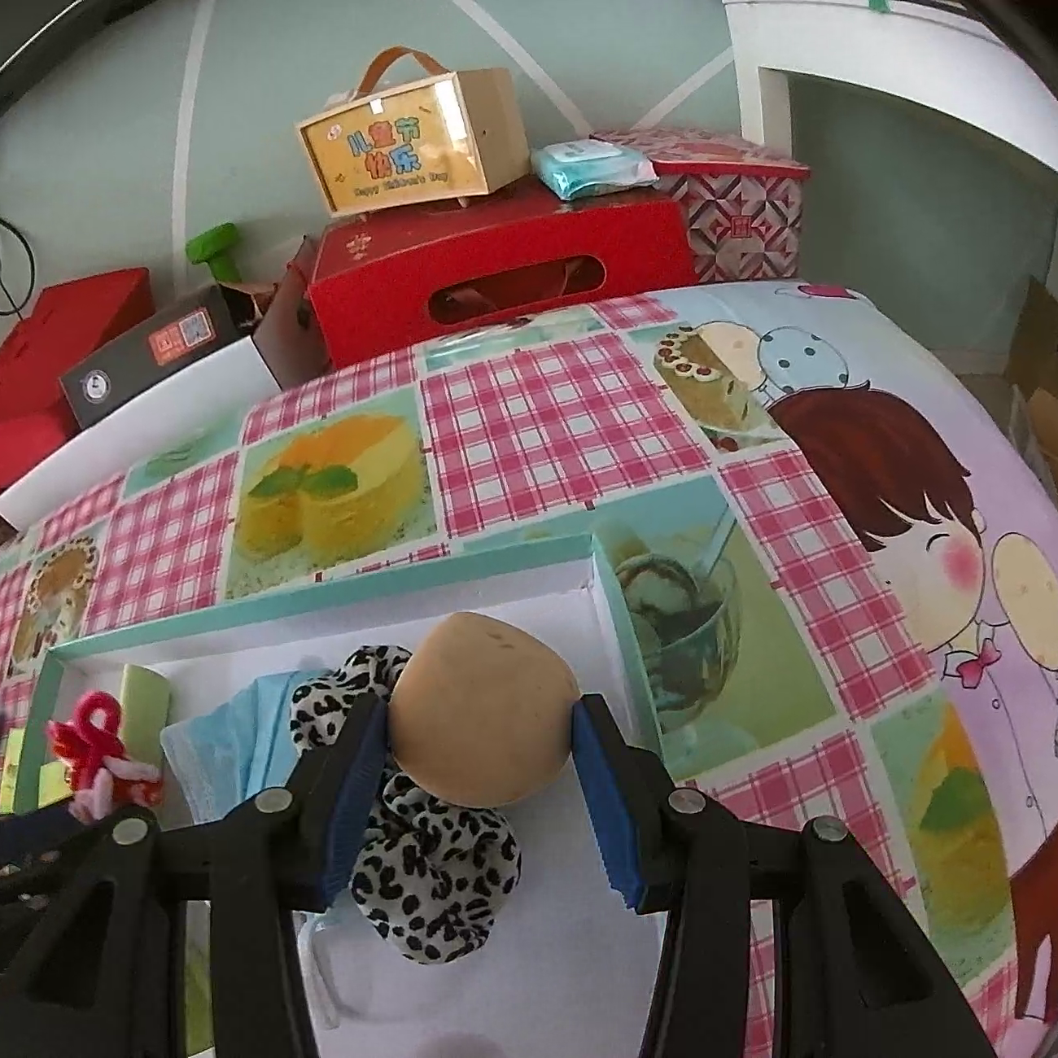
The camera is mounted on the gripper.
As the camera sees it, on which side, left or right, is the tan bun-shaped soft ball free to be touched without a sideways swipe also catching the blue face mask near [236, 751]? right
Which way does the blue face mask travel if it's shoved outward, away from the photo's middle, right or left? left
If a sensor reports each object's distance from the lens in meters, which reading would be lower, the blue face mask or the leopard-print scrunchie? the leopard-print scrunchie
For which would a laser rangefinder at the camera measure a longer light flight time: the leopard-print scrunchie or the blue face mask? the blue face mask
